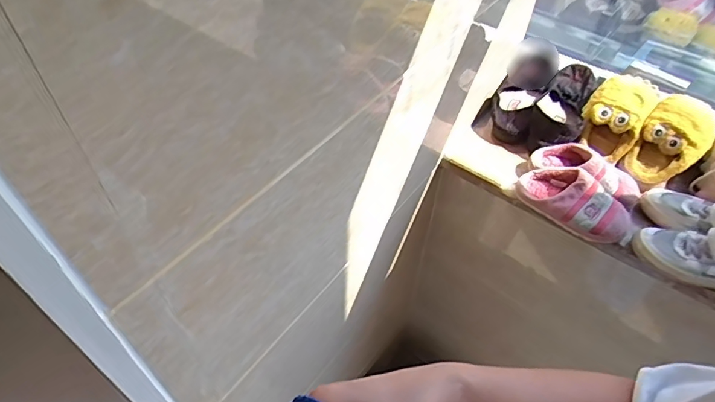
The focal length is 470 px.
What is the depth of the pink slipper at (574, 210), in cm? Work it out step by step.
Edges: (525, 172), (626, 236)
True span parallel to the image plane ≈ 19.4 cm
Apparent span = √((626 − 525)² + (236 − 172)²) = 120 px
Depth = focal length × true span ÷ apparent span = 470 × 19.4 ÷ 120 = 76.0 cm
